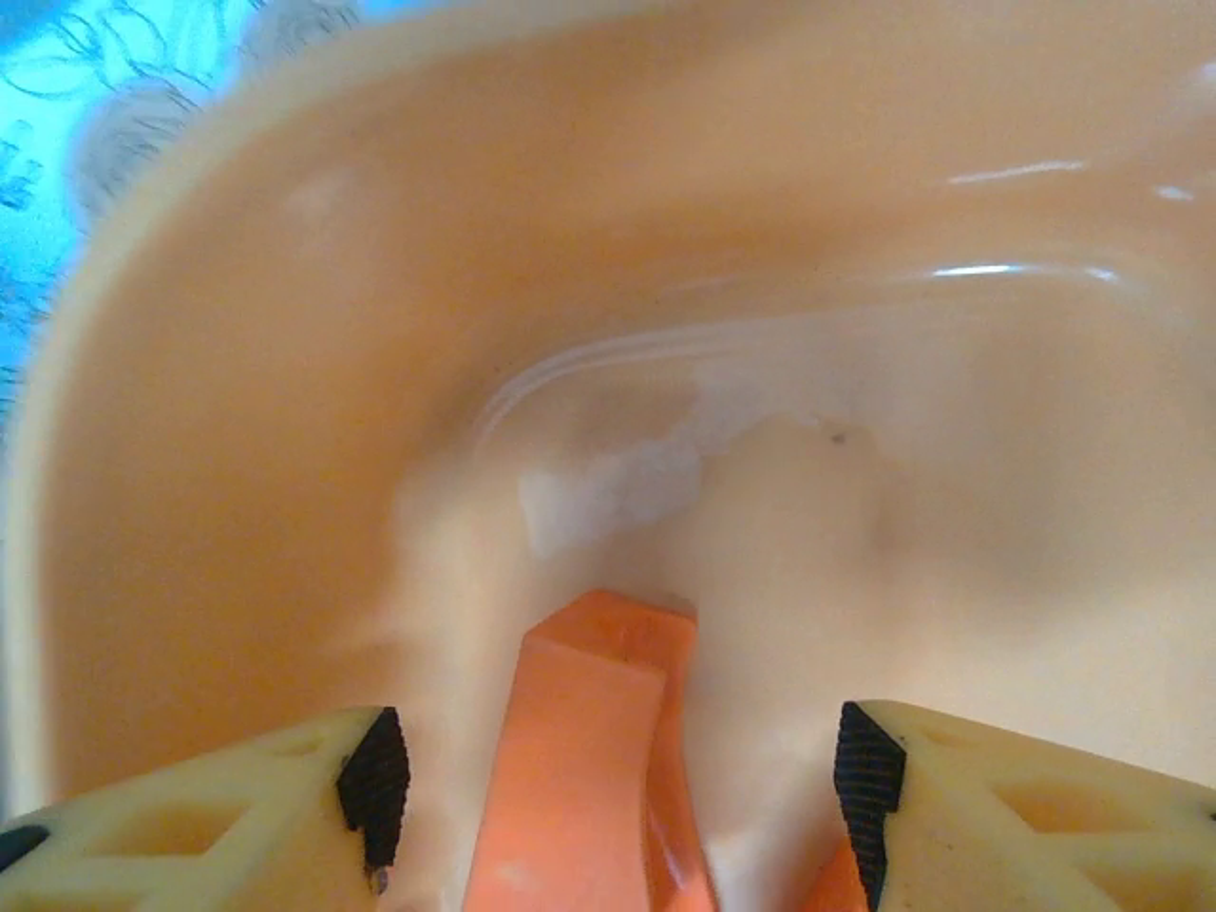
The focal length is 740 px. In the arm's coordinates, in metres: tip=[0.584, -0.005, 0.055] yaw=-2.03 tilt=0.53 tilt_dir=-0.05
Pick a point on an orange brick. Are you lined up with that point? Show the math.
Orange brick: pixel (578, 762)
Where the gripper would land: (623, 738)
Offset right in the picture ≈ -0.006 m
Offset up in the picture ≈ -0.003 m
Picture right, in the arm's axes = (cos(yaw), sin(yaw)) = (cos(-2.03), sin(-2.03)) = (-0.443, -0.896)
Picture up, in the arm's axes = (-sin(yaw), cos(yaw)) = (0.896, -0.443)
Move = offset right × picture right + offset up × picture up = -0.006 × (-0.443, -0.896) + (-0.003) × (0.896, -0.443) = (0.000, 0.007) m
Target = tip + move = (0.584, -0.005) + (0.000, 0.007) = (0.584, 0.002) m
Distance to move = √(0.000² + 0.007²) = 0.007 m
Lined up (within 0.02 m)? 0.007 < 0.02, so yes
